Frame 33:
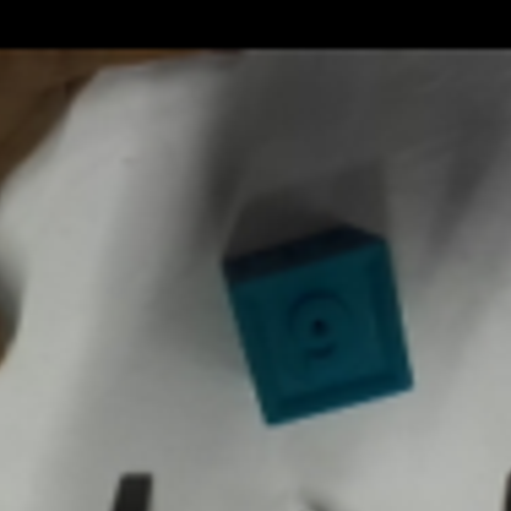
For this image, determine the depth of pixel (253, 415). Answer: 287 mm
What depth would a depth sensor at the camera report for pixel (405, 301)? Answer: 289 mm
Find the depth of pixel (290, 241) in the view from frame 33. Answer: 279 mm
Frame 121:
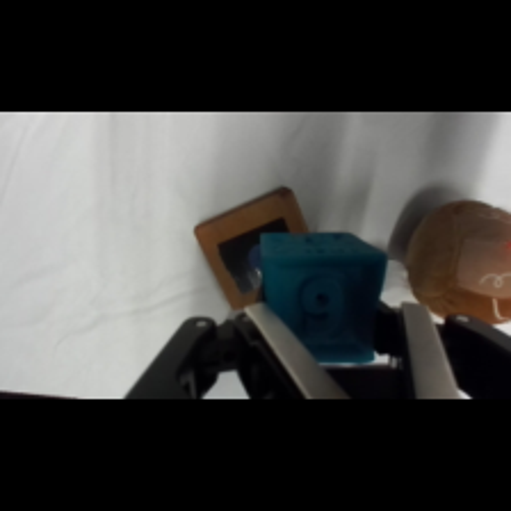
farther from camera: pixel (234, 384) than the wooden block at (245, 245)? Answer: yes
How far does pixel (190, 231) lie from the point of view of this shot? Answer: 266 mm
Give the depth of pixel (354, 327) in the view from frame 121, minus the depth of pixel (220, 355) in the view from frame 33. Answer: -154 mm
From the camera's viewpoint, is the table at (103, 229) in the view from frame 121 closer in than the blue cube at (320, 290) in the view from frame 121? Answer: no
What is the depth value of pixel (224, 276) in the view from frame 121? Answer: 239 mm
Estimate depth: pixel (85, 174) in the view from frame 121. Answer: 254 mm
